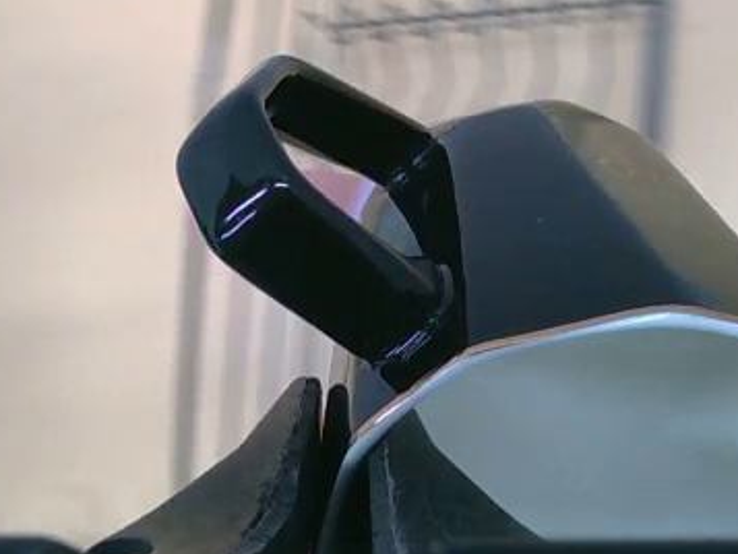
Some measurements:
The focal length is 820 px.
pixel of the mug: [602, 271]
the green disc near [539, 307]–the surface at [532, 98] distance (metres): no green disc in view
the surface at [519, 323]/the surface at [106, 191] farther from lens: surface at [106, 191]
